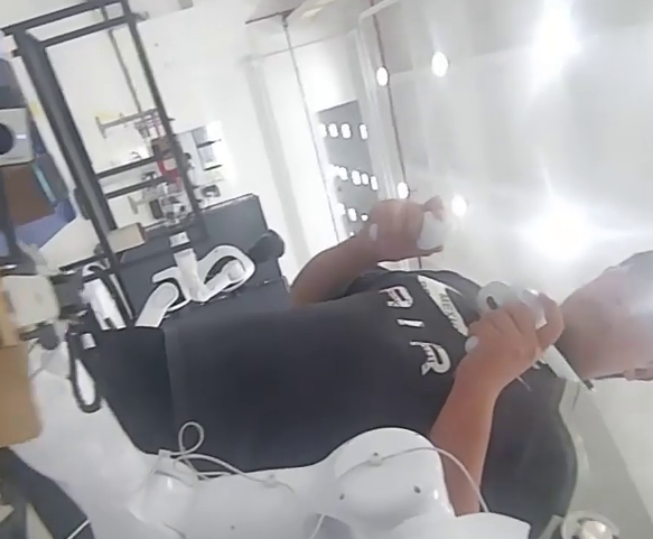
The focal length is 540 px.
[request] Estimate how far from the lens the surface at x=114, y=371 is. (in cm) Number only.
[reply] 69.0
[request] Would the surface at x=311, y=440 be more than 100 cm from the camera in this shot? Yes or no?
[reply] no
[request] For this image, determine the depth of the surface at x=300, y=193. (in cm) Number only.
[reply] 787.7
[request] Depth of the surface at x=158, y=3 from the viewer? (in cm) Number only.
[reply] 722.5
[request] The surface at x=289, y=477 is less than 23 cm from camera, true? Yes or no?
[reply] no
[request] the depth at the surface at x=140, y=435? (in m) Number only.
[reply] 0.659
